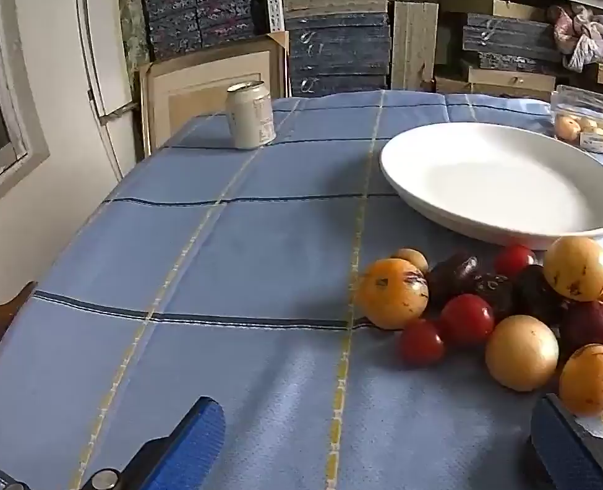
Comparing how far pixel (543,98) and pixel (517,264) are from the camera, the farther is pixel (543,98).
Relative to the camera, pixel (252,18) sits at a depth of 135.0 cm.
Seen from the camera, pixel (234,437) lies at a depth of 19.1 cm.
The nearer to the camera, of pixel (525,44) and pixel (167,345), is pixel (167,345).
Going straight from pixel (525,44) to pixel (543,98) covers 22.5 cm.
